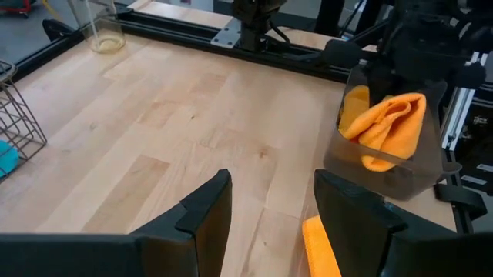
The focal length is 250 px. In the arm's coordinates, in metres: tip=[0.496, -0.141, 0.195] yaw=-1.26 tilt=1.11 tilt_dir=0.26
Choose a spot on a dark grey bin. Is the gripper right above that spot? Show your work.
Dark grey bin: pixel (400, 173)
Where the gripper would land: below the image
Offset right in the image ≈ 0.178 m
Offset up in the image ≈ 0.108 m
Image right, in the arm's axes = (cos(yaw), sin(yaw)) = (cos(-1.26), sin(-1.26)) = (0.306, -0.952)
Image up, in the arm's axes = (-sin(yaw), cos(yaw)) = (0.952, 0.306)
Move = offset right · image right + offset up · image up = 0.178 · (0.306, -0.952) + 0.108 · (0.952, 0.306) = (0.157, -0.136) m
New position = tip + move = (0.496, -0.141) + (0.157, -0.136) = (0.653, -0.277) m
Length of the move = √(0.157² + (-0.136)²) = 0.208 m
Lined up (within 0.02 m)? 0.208 ≥ 0.02, so no
